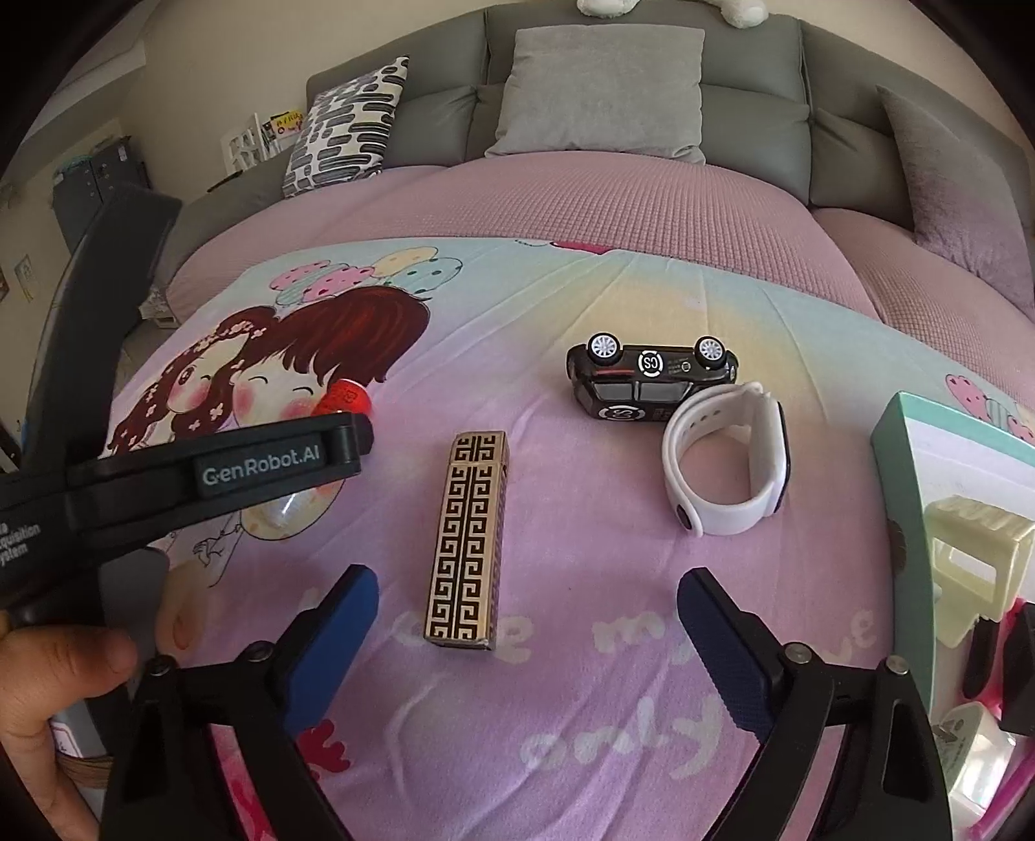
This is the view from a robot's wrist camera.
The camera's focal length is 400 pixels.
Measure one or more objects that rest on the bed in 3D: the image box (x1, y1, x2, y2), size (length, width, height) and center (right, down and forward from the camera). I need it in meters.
1. white smartwatch: [662, 382, 790, 536]; [0.056, 0.043, 0.030]; [0.074, 0.011, 0.130] m
2. black toy car: [567, 333, 738, 422]; [0.069, 0.024, 0.030]; [0.055, -0.014, 0.156] m

